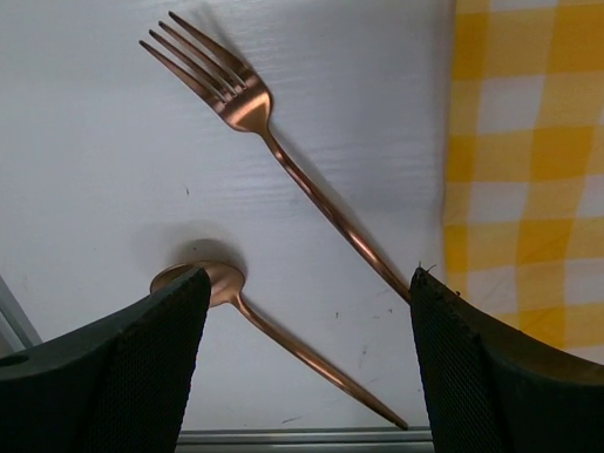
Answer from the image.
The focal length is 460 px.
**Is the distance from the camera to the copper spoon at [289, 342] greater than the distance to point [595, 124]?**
Yes

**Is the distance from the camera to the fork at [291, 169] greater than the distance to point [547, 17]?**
Yes

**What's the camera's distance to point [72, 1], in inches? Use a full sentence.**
Point [72, 1] is at a depth of 8in.

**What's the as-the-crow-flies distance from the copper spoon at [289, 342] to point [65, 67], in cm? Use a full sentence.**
Measured point to point, the copper spoon at [289, 342] and point [65, 67] are 19cm apart.

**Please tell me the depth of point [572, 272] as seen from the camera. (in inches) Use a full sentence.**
Looking through the camera, point [572, 272] is about 9in away.

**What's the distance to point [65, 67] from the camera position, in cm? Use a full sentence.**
The camera sees point [65, 67] at a depth of 21cm.

